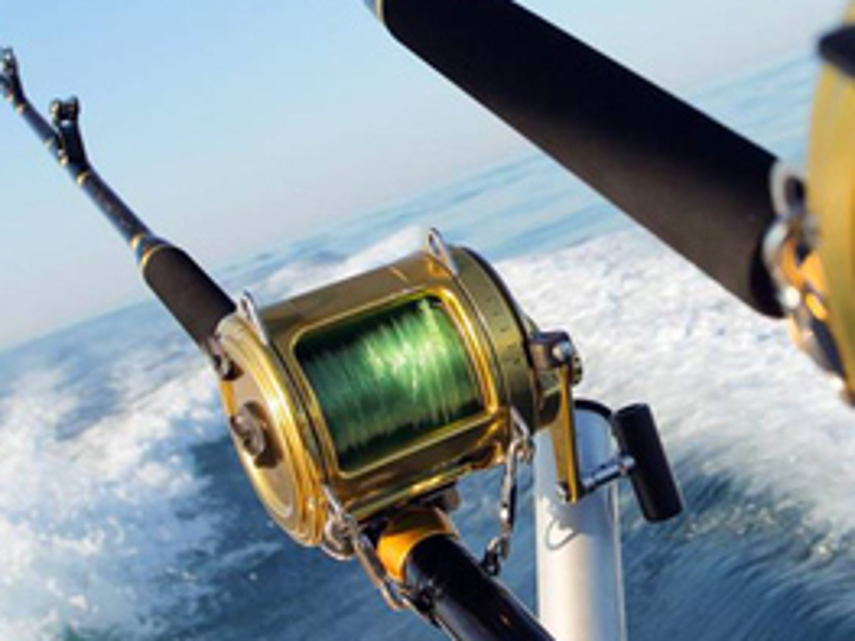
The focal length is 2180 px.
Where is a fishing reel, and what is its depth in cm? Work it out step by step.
Location: (407, 401)
Endpoints: (219, 385), (651, 421)
Size in the image = √((651 - 219)² + (421 - 385)²) = 433 px
Actual size ≈ 18.5 cm
Distance = focal length × actual size / size in the image = 2180 × 18.5 / 433 = 93.1 cm
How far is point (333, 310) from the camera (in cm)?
92.9
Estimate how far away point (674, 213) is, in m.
0.71
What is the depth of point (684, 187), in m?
0.72
